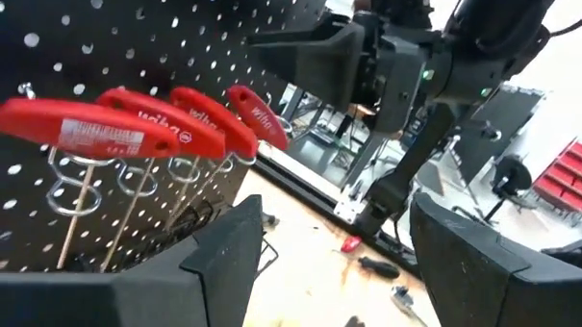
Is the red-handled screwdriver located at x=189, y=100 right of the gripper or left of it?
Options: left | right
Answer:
left
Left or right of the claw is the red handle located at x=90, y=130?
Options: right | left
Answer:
left
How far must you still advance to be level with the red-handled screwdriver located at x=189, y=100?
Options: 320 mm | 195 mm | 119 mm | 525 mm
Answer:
119 mm
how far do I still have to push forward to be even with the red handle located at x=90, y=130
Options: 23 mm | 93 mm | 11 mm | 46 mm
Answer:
46 mm
